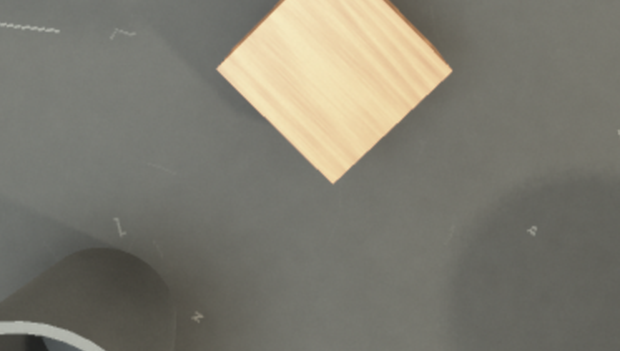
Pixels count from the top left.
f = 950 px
Input: distance camera the block @ (334, 65)
Measure in cm. Round it. Spell it out.
Output: Twenty-four centimetres.
Input: How far is pixel (9, 222) from me, looking through this camera? Measure in cm. Round it. Spell it out.
Output: Thirty centimetres.
Input: Quick one: depth of pixel (579, 220)? Measure in cm. Round it. Spell it out.
Output: Thirty centimetres.
